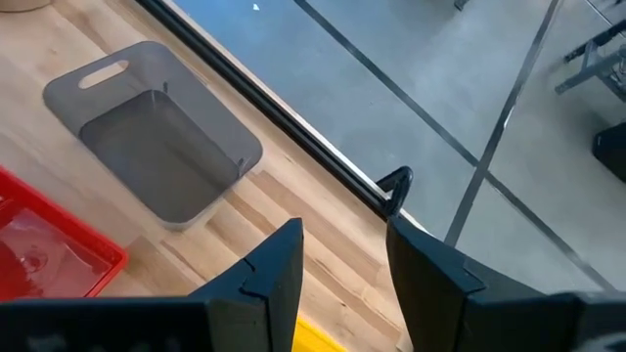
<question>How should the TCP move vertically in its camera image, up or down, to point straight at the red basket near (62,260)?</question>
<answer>Head down to aim at the red basket near (62,260).</answer>
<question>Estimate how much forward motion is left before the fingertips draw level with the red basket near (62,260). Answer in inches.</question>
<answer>About 7 in along the axis.</answer>
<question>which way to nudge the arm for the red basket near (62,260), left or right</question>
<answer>Easy: left.</answer>
